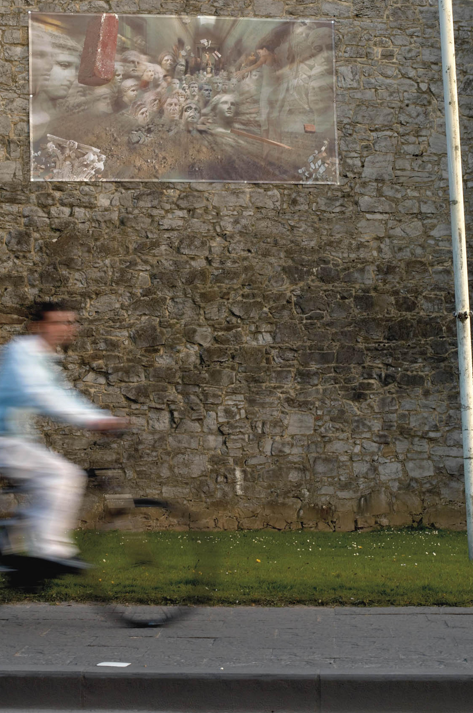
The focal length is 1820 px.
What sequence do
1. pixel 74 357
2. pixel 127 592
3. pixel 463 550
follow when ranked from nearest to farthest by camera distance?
pixel 127 592, pixel 463 550, pixel 74 357

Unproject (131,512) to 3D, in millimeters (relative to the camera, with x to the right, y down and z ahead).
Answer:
(-687, 1027, 11965)

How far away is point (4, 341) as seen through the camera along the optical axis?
22723mm

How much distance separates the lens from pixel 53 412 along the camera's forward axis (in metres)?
12.0

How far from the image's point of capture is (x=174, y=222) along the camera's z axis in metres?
23.2

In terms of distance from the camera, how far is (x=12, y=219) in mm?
22944

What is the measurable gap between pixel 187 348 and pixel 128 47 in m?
3.94

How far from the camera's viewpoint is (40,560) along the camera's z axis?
11.9 metres

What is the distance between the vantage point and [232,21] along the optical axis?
2348 centimetres

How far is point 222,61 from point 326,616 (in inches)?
473

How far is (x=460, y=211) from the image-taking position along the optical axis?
1774cm

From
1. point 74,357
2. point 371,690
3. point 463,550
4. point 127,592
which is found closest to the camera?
point 371,690

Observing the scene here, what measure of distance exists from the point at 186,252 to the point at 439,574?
8665 millimetres

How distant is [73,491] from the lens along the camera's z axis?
479 inches

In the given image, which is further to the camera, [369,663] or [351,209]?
[351,209]

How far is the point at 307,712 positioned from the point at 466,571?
20.6ft

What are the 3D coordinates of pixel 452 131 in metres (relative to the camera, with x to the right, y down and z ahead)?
(2.13, -2.22, 18.02)

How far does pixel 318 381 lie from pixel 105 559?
860 centimetres

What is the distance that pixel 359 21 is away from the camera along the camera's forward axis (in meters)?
23.8

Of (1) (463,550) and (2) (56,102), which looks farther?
(2) (56,102)

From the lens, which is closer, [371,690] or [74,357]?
[371,690]

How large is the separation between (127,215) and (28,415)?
11.1m

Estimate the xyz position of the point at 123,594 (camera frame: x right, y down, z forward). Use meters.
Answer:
(-0.85, 1.79, 13.67)
